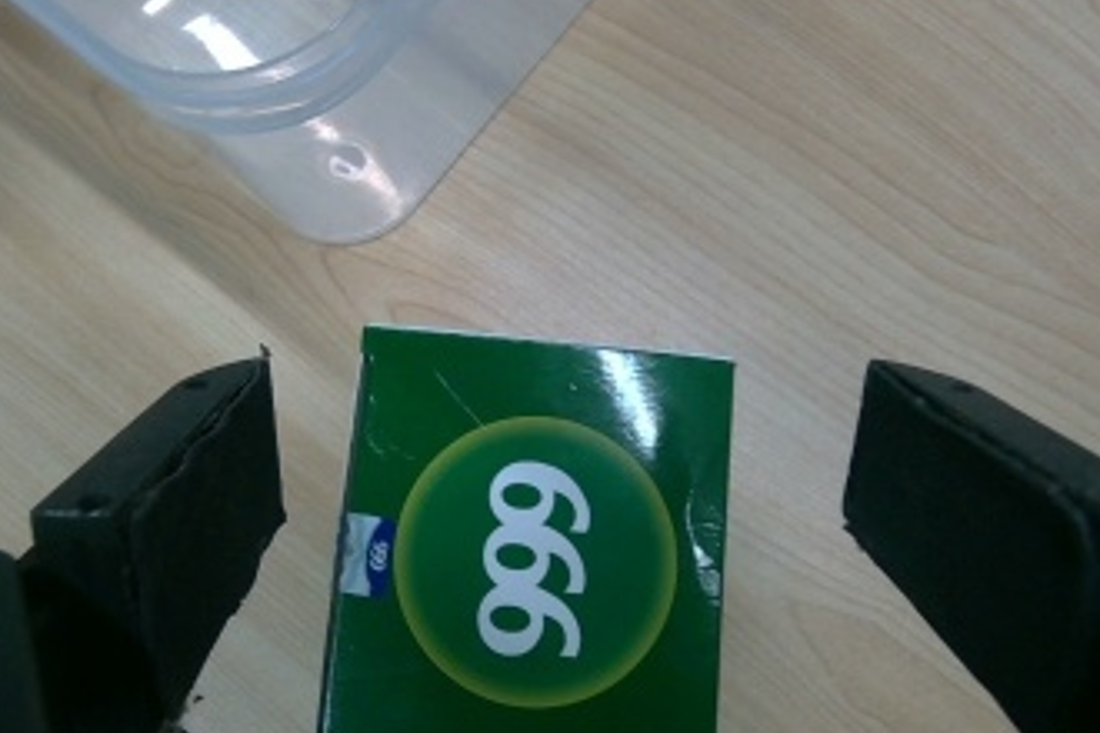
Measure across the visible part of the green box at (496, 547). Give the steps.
Physical size: about 7.2 cm
Opposite edges: (341, 537), (721, 562)
Apparent size = sqrt((721 - 341)^2 + (562 - 537)^2) = 381 px
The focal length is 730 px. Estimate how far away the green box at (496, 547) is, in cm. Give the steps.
Distance from the camera = focal length * physical size / apparent size = 730 * 7.2 / 381 = 13.8 cm
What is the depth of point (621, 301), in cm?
22.4
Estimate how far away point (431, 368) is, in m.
0.143
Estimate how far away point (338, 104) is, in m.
0.235
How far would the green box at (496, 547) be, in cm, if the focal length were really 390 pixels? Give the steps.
Distance from the camera = focal length * physical size / apparent size = 390 * 7.2 / 381 = 7.4 cm
